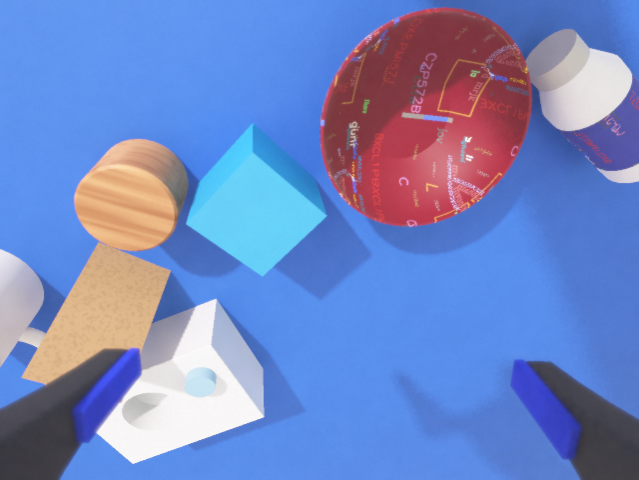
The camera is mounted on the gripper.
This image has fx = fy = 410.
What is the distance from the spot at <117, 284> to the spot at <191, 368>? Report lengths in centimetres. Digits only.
7.4
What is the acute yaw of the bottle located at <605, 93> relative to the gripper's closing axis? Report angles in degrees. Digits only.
36
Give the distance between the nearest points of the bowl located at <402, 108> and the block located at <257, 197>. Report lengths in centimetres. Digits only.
1.1
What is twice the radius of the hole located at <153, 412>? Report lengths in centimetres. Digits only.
4.3
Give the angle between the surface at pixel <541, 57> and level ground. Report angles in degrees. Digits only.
90
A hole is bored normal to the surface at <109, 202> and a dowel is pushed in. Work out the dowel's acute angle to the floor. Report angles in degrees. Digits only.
90
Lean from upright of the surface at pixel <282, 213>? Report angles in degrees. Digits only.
90
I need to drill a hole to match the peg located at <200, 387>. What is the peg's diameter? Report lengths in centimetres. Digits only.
2.0
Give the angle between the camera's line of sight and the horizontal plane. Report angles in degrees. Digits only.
58
